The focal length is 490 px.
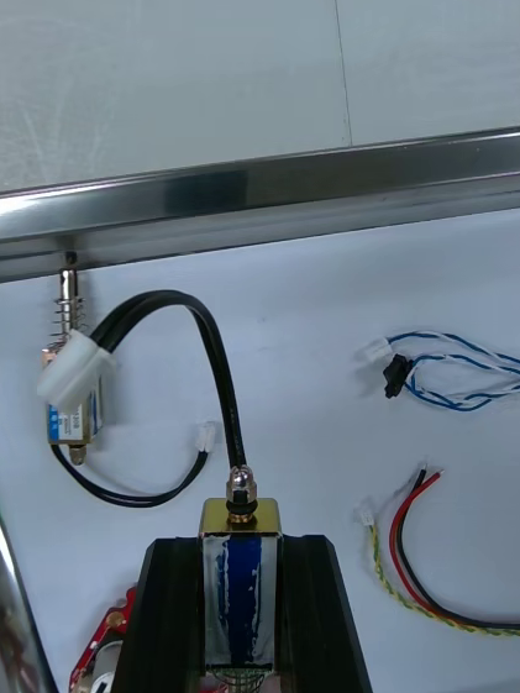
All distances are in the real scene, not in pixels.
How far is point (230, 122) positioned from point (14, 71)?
0.064 metres

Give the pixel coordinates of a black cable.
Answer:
(220,384)

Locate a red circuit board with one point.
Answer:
(108, 662)

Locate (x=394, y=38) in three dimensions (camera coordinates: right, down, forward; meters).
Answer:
(0.040, -0.092, 0.141)

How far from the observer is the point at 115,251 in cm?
14.3

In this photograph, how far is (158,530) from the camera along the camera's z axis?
177 mm

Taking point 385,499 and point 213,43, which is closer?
point 213,43

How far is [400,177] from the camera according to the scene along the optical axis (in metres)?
0.124

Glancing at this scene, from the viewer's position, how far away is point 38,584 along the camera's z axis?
17.7 cm

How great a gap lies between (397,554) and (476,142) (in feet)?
0.488

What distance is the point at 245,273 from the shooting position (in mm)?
155

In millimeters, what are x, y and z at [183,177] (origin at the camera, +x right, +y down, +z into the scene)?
(-19, -42, 118)

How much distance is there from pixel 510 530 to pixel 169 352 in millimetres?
149

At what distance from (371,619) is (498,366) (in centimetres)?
11.3

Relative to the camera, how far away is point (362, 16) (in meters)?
0.139

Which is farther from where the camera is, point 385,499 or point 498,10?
point 385,499

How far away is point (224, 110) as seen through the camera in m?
0.142

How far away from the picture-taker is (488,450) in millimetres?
183

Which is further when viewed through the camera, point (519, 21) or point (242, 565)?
point (519, 21)
